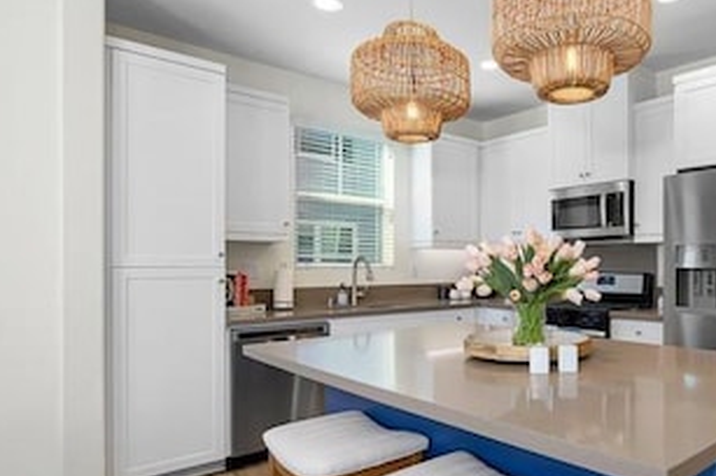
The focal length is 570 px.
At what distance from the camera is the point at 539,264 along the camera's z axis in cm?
170

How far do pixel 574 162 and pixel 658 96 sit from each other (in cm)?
76

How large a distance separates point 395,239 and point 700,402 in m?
3.90

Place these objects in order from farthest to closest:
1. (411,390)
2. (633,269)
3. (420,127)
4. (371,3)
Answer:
(633,269)
(371,3)
(420,127)
(411,390)

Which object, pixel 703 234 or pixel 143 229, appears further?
pixel 143 229

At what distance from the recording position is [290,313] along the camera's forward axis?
12.8 feet

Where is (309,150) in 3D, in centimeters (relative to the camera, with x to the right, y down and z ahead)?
(-30, -65, 460)

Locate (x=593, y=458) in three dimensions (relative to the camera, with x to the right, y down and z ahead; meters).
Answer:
(0.40, 0.38, 0.89)

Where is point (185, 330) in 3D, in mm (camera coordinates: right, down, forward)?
(-876, 516, 3478)

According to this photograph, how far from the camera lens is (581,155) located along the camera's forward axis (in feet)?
13.1

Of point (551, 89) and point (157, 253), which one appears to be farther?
point (157, 253)

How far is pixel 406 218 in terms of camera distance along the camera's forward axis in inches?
197

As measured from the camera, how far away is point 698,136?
2968 millimetres

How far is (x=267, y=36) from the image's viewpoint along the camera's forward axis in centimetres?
390

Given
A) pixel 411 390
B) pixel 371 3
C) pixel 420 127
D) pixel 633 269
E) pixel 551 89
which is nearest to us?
pixel 411 390

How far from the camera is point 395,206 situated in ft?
16.3

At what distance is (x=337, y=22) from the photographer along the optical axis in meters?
3.56

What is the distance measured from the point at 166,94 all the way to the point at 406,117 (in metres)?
1.58

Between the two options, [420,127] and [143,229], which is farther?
[143,229]

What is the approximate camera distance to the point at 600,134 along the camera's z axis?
3.84 metres

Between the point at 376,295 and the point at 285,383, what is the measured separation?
4.54ft

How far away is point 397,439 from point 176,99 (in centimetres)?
245

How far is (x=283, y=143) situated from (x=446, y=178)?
1.44 m
